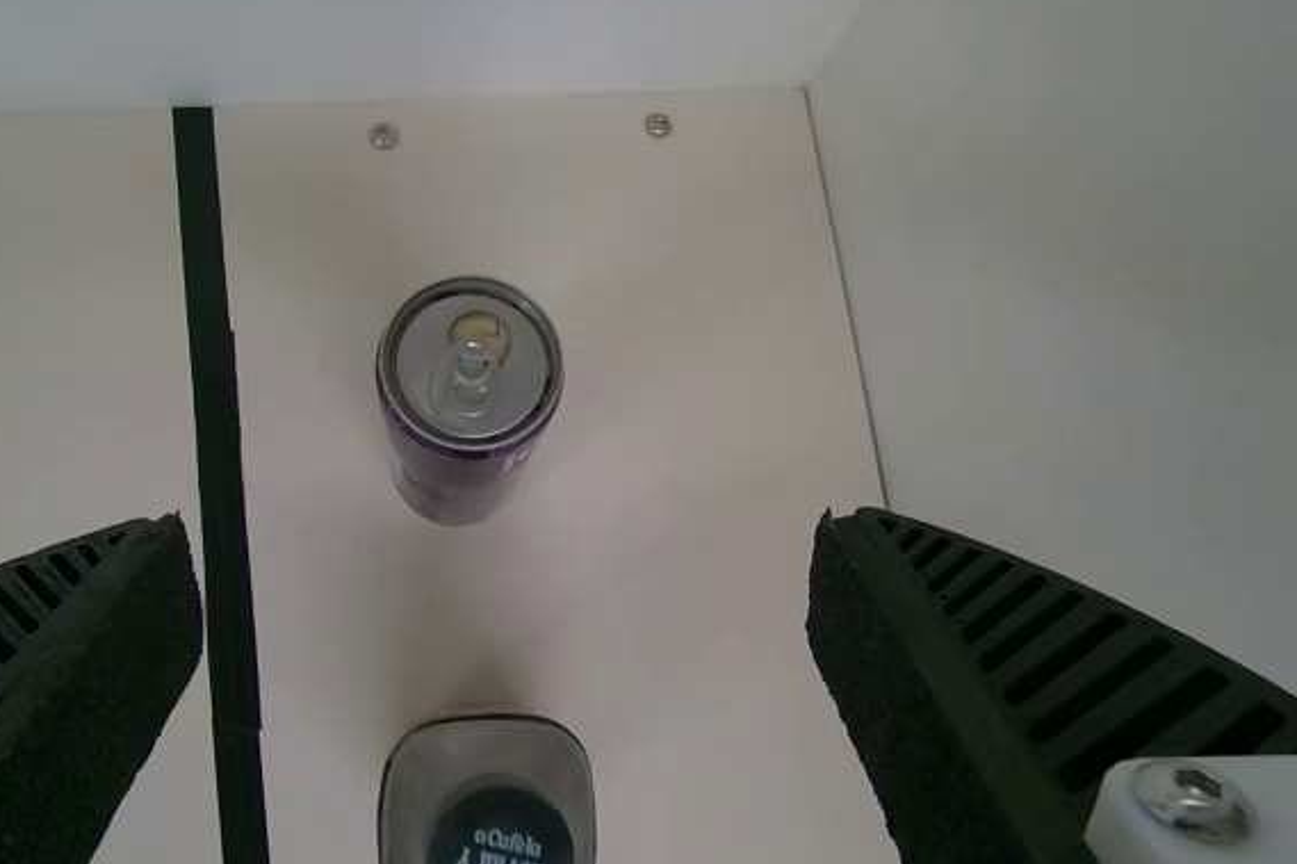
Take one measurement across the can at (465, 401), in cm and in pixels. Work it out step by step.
Physical size ≈ 5.3 cm
Endpoints: (379, 401), (557, 401)
Apparent size = 557 - 379 = 178 px
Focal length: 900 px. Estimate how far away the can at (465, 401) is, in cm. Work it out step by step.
Distance = focal length · physical size / apparent size = 900 · 5.3 / 178 = 26.8 cm
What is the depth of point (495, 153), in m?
0.445
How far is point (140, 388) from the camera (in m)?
0.397
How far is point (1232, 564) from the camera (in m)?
0.271
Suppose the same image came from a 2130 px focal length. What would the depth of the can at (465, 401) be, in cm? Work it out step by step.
Distance = focal length · physical size / apparent size = 2130 · 5.3 / 178 = 63.4 cm
